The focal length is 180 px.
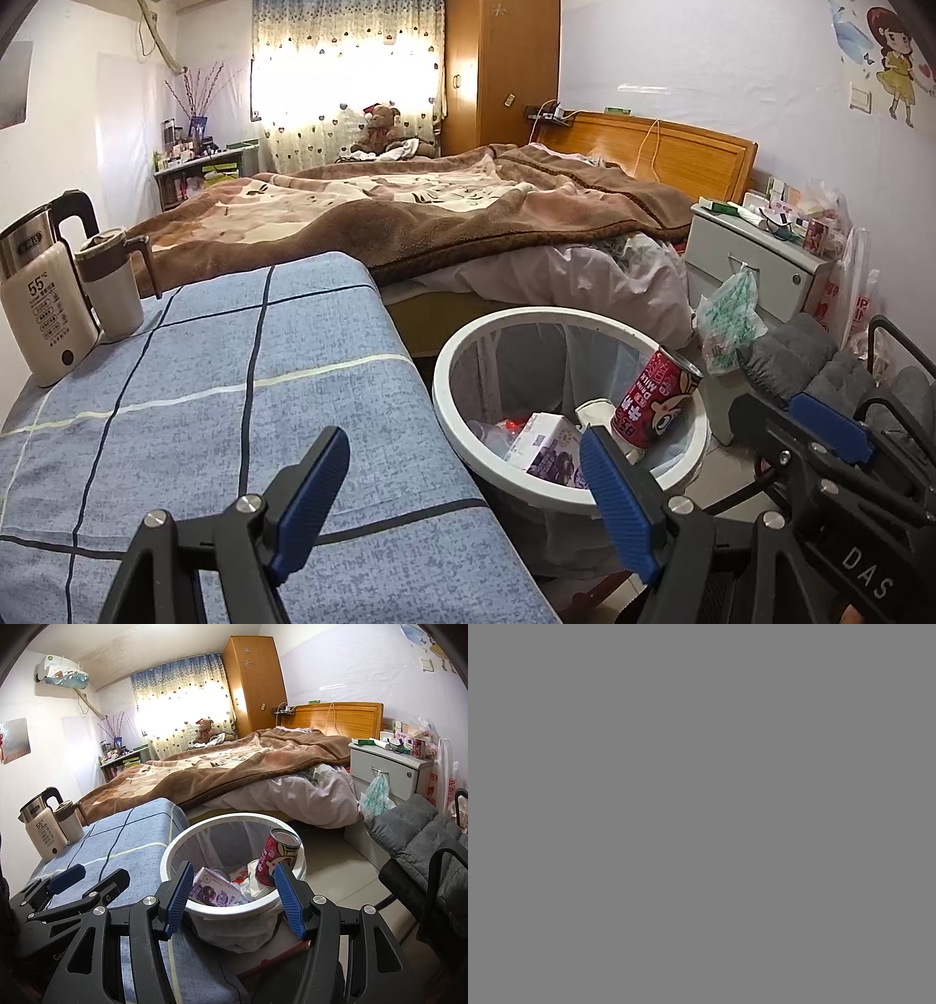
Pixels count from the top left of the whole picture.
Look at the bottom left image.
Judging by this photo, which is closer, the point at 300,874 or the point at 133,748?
the point at 300,874

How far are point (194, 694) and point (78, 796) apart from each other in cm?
220.1

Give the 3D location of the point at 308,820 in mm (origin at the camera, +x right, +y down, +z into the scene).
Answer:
(352, 0, 796)

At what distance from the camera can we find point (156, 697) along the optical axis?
2143 mm

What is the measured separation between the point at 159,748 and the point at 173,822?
2.528 metres

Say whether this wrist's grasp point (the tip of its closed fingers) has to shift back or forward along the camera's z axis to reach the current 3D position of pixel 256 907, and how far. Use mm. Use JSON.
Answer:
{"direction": "forward", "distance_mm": 66}

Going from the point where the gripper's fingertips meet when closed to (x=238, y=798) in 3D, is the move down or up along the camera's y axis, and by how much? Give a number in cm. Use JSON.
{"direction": "up", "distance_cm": 12.7}

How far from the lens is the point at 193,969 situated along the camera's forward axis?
0.589ft

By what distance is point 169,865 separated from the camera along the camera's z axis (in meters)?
0.293

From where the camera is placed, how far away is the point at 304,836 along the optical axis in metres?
1.068

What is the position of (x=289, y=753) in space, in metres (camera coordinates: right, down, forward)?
(0.301, -0.355, 0.868)

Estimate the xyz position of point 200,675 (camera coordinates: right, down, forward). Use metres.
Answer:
(-0.509, -2.278, 2.102)

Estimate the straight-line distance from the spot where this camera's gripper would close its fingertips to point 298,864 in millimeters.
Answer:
150

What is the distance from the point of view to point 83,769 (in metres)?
1.622

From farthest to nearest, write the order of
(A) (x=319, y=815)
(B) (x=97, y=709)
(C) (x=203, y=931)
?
1. (B) (x=97, y=709)
2. (A) (x=319, y=815)
3. (C) (x=203, y=931)

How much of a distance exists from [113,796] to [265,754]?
96.4cm

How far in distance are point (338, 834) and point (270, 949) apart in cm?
90.3

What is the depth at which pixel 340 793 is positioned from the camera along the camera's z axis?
0.721 m

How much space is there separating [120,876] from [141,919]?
0.090 metres

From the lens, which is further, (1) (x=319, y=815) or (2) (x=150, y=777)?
(2) (x=150, y=777)

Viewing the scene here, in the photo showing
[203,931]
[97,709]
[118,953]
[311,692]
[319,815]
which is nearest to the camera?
[118,953]

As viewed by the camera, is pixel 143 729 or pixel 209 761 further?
pixel 143 729

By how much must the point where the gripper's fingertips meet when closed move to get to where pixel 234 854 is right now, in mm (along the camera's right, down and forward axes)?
(1, 43, 297)

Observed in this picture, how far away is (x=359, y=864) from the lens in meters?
0.773

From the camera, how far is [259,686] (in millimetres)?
1727

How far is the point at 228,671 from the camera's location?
1.933 m

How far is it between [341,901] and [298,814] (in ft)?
1.474
